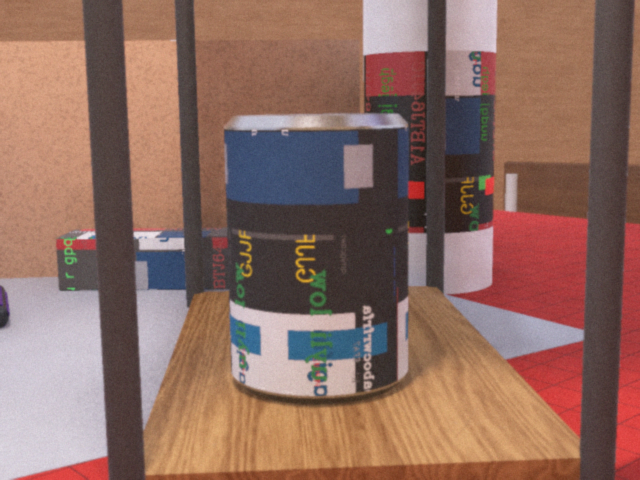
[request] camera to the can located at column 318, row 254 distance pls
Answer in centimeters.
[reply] The can located at column 318, row 254 sits about 31.7 centimeters away.
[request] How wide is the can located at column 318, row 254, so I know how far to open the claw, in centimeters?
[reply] 7.1 centimeters or so.
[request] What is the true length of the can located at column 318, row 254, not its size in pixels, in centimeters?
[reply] Around 10.9 centimeters long.
